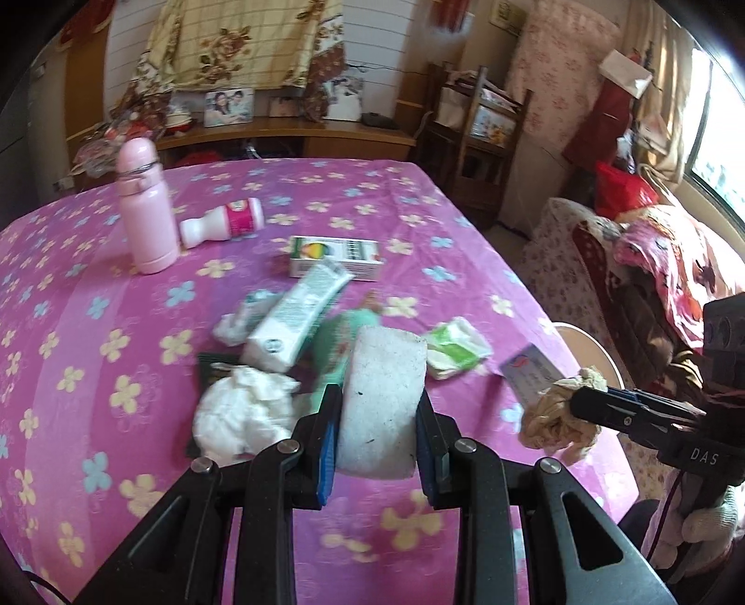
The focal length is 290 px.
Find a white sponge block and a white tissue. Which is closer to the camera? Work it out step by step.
White sponge block: pixel (384, 381), depth ≈ 10.2 cm
White tissue: pixel (247, 412), depth ≈ 17.1 cm
Comparison: 10.2 < 17.1
Closer to the camera: white sponge block
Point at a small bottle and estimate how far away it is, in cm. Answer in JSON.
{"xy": [241, 217], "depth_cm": 32.3}
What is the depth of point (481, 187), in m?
1.317
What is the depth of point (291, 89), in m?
1.101
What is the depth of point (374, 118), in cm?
131.4
